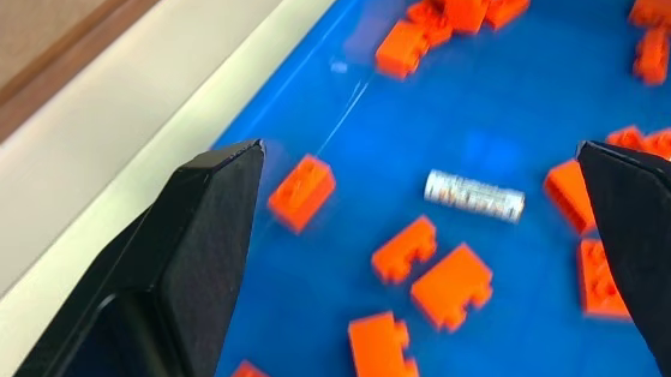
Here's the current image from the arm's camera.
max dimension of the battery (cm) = 4.4
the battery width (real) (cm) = 1.4
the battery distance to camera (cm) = 22.0
